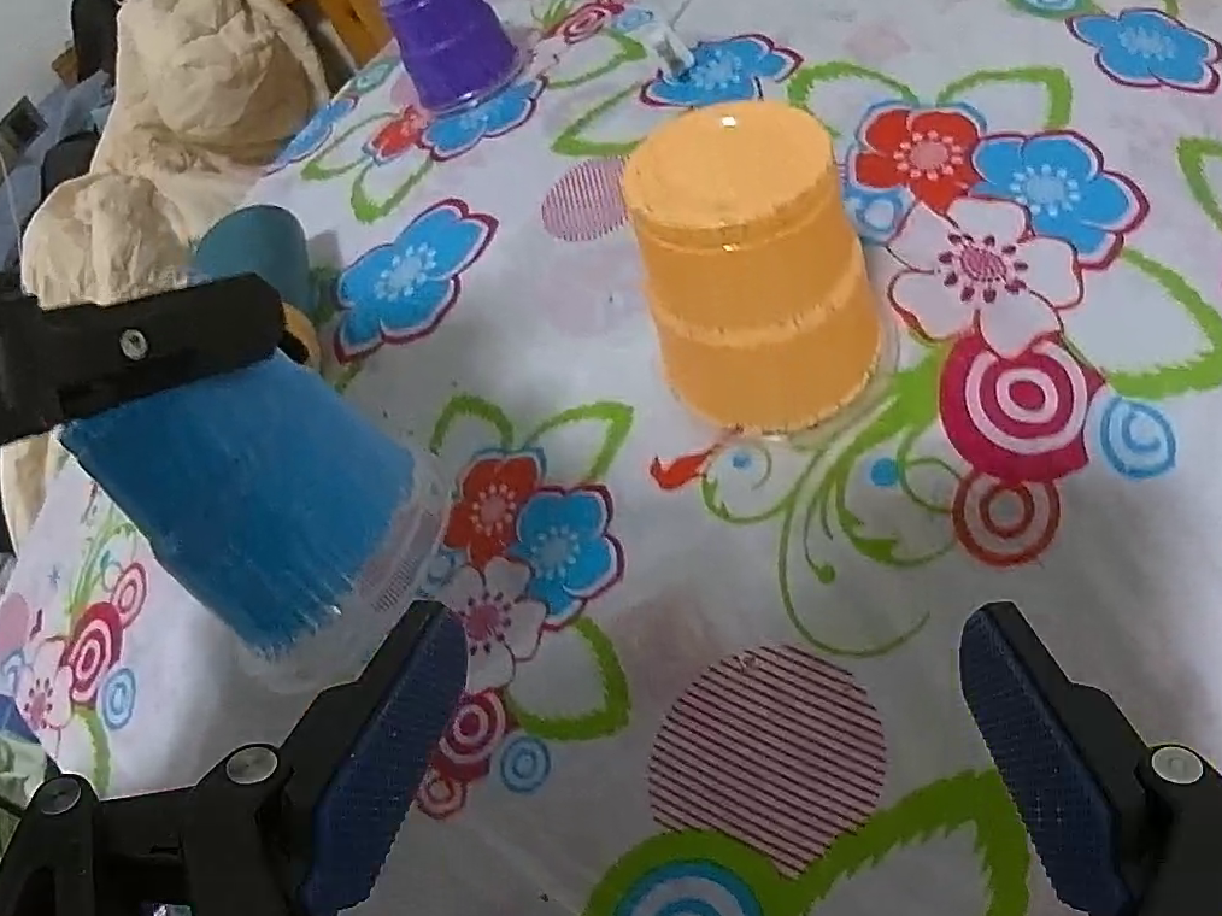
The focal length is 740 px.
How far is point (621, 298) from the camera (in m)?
0.268
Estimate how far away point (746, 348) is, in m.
0.186
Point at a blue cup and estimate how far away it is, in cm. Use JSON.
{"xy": [259, 505], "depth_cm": 13.0}
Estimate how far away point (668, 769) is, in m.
0.173
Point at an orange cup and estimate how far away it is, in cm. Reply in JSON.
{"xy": [759, 277], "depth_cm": 17.1}
